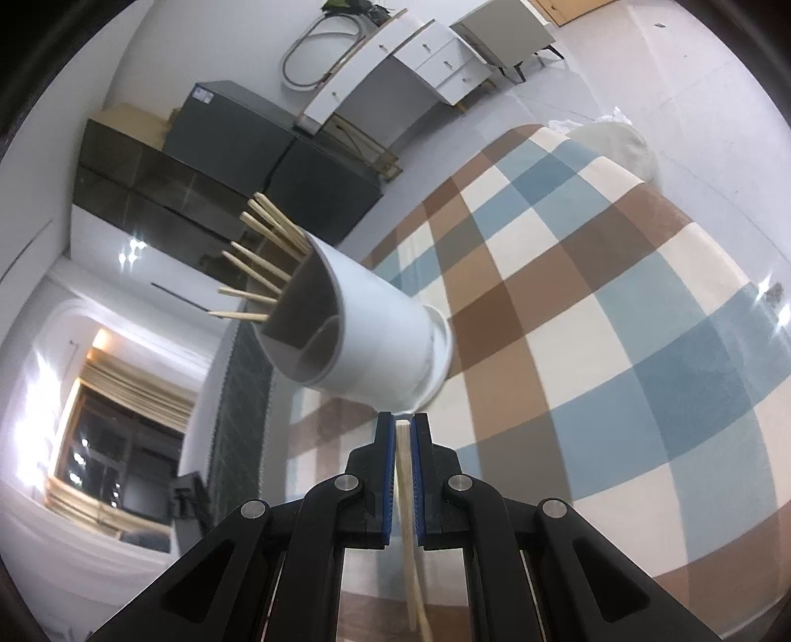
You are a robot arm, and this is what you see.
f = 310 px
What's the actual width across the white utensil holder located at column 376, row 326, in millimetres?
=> 101mm
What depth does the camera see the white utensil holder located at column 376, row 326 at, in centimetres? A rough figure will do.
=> 22cm
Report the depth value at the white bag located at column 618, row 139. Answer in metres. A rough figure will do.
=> 0.36m
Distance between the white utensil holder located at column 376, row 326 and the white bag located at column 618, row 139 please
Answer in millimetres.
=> 573mm
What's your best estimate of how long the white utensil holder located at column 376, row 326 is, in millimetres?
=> 156mm
